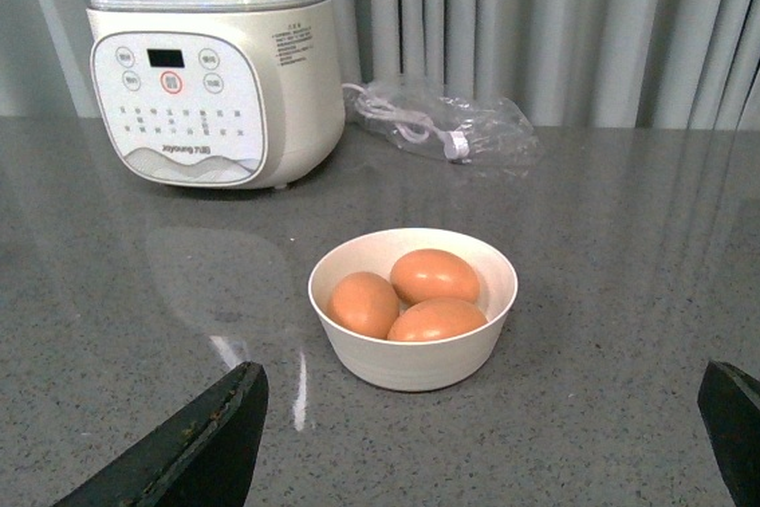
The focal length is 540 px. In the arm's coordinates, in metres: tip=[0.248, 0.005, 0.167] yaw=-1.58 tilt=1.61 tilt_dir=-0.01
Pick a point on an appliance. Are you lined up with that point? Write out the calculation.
Appliance: at (216, 70)
Going straight down, the gripper lands: below the image
Error right in the image ≈ -0.185 m
Error up in the image ≈ 0.374 m
Image right, in the arm's axes = (cos(yaw), sin(yaw)) = (cos(-1.58), sin(-1.58)) = (-0.009, -1.000)
Image up, in the arm's axes = (-sin(yaw), cos(yaw)) = (1.000, -0.009)
Move = error right × image right + error up × image up = -0.185 × (-0.009, -1.000) + 0.374 × (1.000, -0.009) = (0.376, 0.182) m
New position = tip + move = (0.248, 0.005) + (0.376, 0.182) = (0.624, 0.187) m
Length of the move = √(0.376² + 0.182²) = 0.418 m
Lined up (within 0.02 m)? 0.418 ≥ 0.02, so no
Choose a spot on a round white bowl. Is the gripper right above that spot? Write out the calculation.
Round white bowl: at (413, 365)
Going straight down, the gripper lands: below the image
Error right in the image ≈ -0.019 m
Error up in the image ≈ 0.137 m
Image right, in the arm's axes = (cos(yaw), sin(yaw)) = (cos(-1.58), sin(-1.58)) = (-0.009, -1.000)
Image up, in the arm's axes = (-sin(yaw), cos(yaw)) = (1.000, -0.009)
Move = error right × image right + error up × image up = -0.019 × (-0.009, -1.000) + 0.137 × (1.000, -0.009) = (0.137, 0.018) m
New position = tip + move = (0.248, 0.005) + (0.137, 0.018) = (0.385, 0.023) m
Length of the move = √(0.137² + 0.018²) = 0.138 m
Lined up (within 0.02 m)? 0.138 ≥ 0.02, so no
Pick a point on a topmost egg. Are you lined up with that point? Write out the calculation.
Topmost egg: at (432, 275)
Going straight down, the gripper lands: below the image
Error right in the image ≈ -0.010 m
Error up in the image ≈ 0.206 m
Image right, in the arm's axes = (cos(yaw), sin(yaw)) = (cos(-1.58), sin(-1.58)) = (-0.009, -1.000)
Image up, in the arm's axes = (-sin(yaw), cos(yaw)) = (1.000, -0.009)
Move = error right × image right + error up × image up = -0.010 × (-0.009, -1.000) + 0.206 × (1.000, -0.009) = (0.206, 0.008) m
New position = tip + move = (0.248, 0.005) + (0.206, 0.008) = (0.454, 0.013) m
Length of the move = √(0.206² + 0.008²) = 0.206 m
Lined up (within 0.02 m)? 0.206 ≥ 0.02, so no
